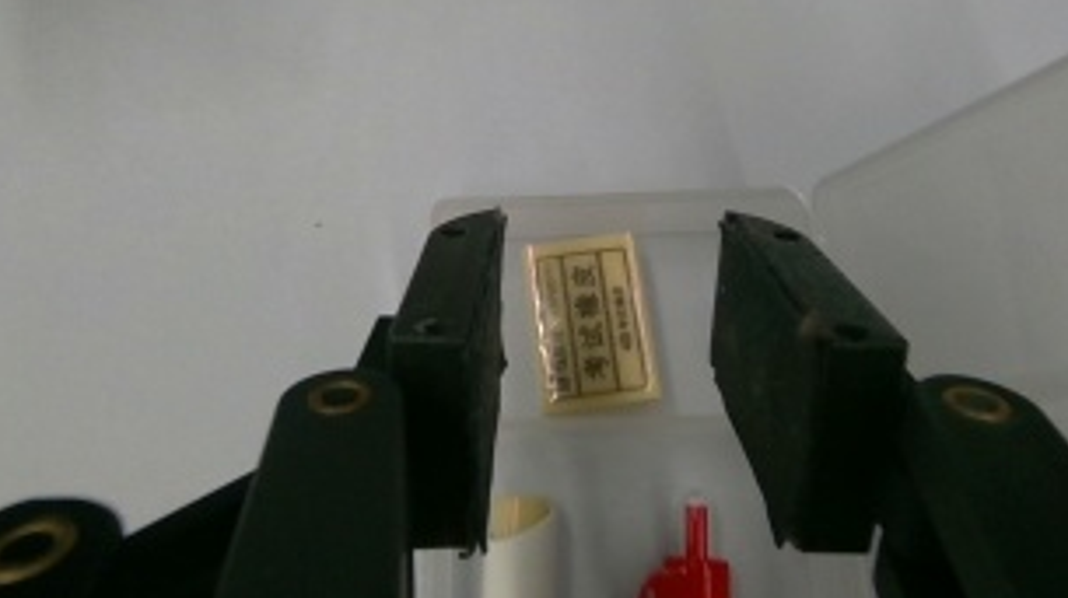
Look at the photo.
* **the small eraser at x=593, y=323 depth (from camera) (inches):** 6
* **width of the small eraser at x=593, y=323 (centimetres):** 2
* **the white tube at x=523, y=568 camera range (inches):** 5
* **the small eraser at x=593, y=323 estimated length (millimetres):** 31
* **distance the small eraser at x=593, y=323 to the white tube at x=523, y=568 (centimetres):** 4
